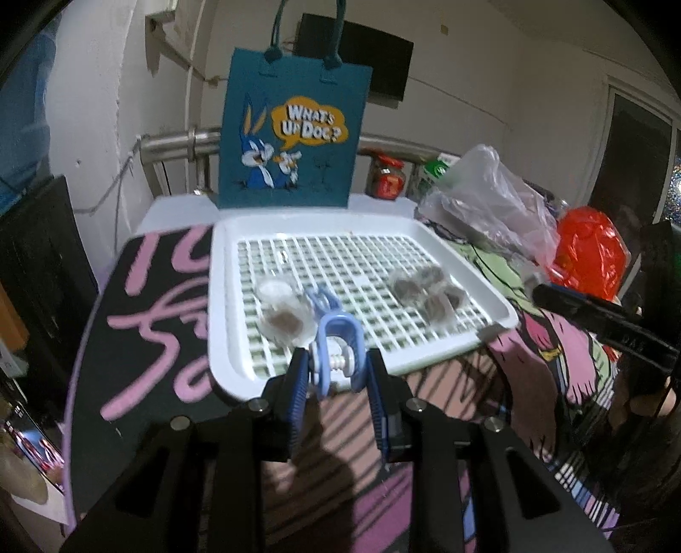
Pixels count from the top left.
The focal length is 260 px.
### How far does the spot at (329, 187) lie from the point of view of this shot?
approximately 48.9 cm

### How far does the spot at (309, 443) lie from the point of view of this shot?
approximately 15.9 cm

### How far does the spot at (481, 268) lie from the point of view of this shot?
approximately 39.7 cm

